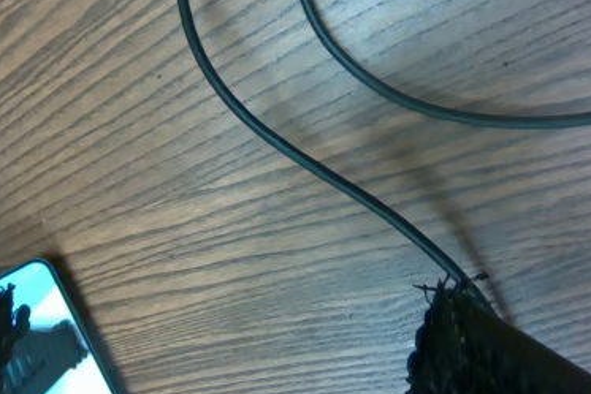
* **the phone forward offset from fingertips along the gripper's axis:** 12.1 cm
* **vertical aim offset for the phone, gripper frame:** 17.5 cm down
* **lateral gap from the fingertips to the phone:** 9.3 cm left
